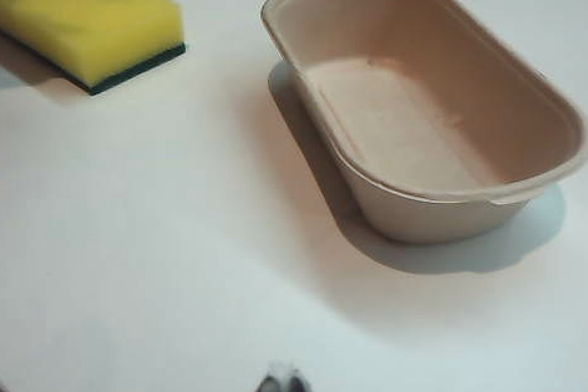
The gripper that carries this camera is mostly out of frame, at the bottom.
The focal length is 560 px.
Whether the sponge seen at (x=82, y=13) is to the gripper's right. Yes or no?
No.
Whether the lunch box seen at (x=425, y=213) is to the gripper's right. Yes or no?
Yes.
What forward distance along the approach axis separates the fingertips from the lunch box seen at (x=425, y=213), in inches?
About 4.6 in.
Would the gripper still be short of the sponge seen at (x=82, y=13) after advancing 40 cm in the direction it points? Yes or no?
No.
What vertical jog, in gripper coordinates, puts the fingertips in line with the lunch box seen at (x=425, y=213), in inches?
Down: 1.9 in.
